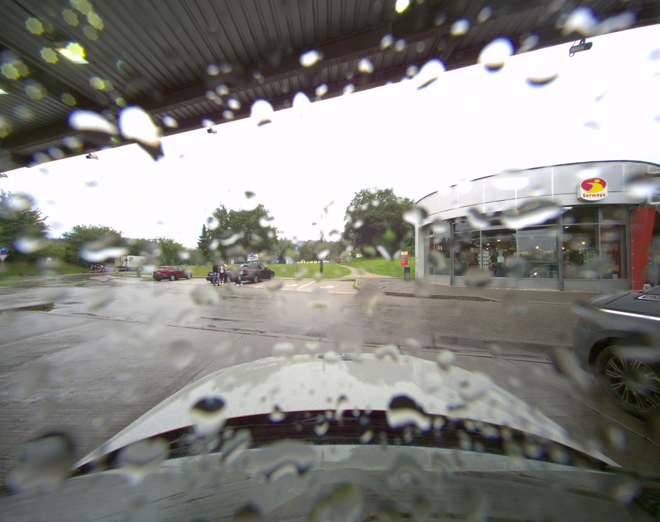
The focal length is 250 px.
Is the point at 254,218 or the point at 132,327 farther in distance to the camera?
the point at 254,218

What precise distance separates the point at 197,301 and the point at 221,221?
1918 inches

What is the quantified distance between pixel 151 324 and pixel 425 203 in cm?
1494

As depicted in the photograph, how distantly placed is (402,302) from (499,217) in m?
8.54

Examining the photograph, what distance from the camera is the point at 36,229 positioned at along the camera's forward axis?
41.9m

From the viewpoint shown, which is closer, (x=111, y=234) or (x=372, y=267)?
(x=372, y=267)

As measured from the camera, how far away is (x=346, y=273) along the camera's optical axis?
24889 millimetres

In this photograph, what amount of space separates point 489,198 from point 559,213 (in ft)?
9.20

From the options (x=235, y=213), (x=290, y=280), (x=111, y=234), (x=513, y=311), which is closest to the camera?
(x=513, y=311)

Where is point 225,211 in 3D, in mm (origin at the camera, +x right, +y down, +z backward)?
(-24104, -10394, -54696)

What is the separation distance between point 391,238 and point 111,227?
67500 mm

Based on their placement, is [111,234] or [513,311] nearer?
[513,311]

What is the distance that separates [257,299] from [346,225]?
35.3 m

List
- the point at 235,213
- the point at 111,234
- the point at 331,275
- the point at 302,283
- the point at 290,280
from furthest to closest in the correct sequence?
the point at 111,234 → the point at 235,213 → the point at 331,275 → the point at 290,280 → the point at 302,283

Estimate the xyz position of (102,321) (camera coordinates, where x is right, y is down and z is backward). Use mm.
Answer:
(-6207, 1639, -6608)

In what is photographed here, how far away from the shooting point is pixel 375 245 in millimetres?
45968

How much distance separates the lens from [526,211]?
38.6 ft

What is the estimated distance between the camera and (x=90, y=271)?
167ft

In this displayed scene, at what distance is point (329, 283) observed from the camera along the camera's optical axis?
1777 centimetres

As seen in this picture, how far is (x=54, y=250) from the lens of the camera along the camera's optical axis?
48215 mm

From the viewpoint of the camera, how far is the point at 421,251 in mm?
16798

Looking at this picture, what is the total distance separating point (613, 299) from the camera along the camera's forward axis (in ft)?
8.46

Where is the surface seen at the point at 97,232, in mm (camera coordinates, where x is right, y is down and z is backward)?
(-54050, -6086, -56184)
